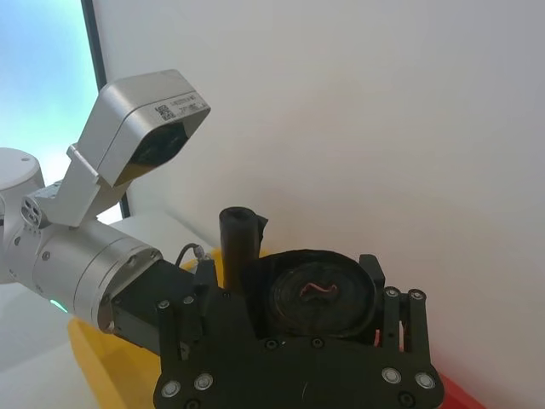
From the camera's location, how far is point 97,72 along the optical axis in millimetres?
588

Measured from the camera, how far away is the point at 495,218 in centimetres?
26.2

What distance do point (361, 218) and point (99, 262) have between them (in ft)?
0.849

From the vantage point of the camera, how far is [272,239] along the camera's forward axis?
1.533 ft

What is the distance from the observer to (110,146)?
0.113 m

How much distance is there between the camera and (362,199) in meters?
0.344

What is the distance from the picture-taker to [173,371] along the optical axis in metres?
0.104

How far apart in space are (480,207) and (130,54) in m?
0.558

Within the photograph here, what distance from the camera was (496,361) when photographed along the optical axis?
298 mm

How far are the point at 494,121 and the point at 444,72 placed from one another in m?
0.052

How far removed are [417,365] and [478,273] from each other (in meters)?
0.216

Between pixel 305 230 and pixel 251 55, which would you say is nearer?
pixel 251 55

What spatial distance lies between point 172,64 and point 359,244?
0.366m

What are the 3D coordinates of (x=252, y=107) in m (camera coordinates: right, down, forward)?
(-0.026, -0.117, 0.407)

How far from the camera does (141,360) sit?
38.2 centimetres

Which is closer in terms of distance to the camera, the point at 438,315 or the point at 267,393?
the point at 267,393

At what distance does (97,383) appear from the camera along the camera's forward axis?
288 millimetres

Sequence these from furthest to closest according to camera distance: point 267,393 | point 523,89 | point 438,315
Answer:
point 438,315 > point 523,89 > point 267,393

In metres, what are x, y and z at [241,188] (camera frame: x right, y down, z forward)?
(-0.046, -0.022, 0.476)

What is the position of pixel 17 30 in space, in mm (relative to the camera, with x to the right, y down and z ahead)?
(-398, -270, 515)

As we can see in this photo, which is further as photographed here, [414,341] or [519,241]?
[519,241]

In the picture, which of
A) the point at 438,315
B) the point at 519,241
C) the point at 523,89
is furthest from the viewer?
the point at 438,315

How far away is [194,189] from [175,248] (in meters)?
0.103
